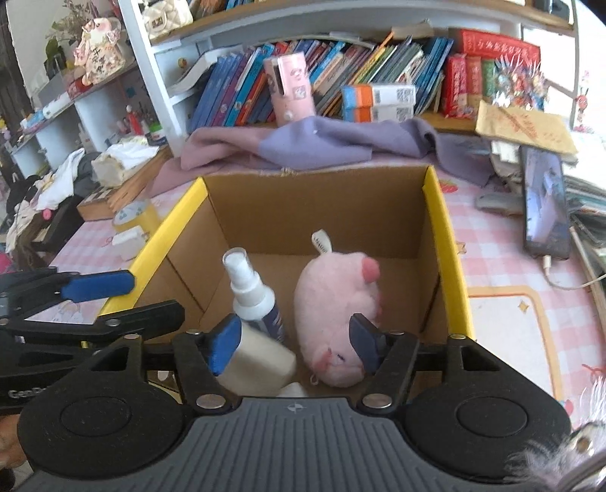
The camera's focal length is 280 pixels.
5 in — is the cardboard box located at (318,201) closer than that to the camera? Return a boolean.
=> false
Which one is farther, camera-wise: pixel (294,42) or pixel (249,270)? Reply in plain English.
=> I'd go with pixel (294,42).
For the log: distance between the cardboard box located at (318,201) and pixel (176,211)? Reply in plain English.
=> I'd say 5.5 in.
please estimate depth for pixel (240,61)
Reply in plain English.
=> The depth is 20.9 in.
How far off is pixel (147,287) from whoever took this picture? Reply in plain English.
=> Close to 8.5 in.
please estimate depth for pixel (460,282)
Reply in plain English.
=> Approximately 5.4 in.
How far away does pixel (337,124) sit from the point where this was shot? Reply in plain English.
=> About 18.4 in from the camera.
